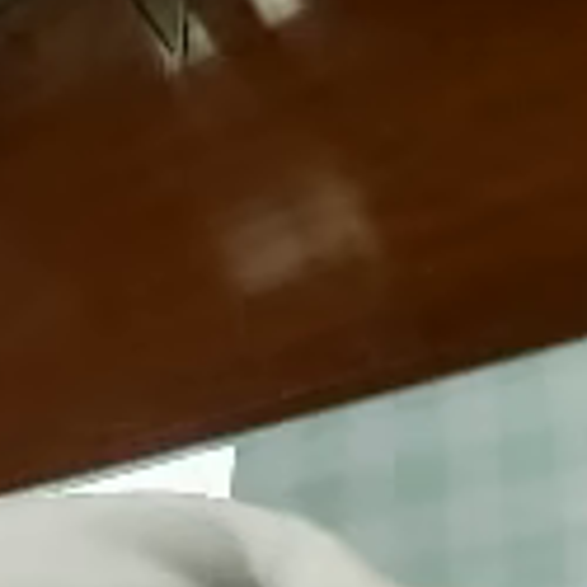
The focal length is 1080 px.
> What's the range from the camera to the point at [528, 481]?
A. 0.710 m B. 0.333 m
A
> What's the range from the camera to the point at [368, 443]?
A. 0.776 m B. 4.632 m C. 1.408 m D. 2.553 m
A
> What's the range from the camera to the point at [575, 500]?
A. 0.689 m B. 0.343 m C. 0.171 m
A
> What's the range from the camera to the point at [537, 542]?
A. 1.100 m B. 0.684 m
B
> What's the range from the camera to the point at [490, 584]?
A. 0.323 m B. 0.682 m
B
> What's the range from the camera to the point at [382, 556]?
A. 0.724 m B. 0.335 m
A
